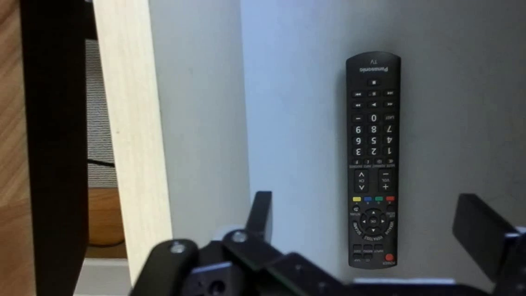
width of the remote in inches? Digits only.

1.9

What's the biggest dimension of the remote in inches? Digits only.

8.5

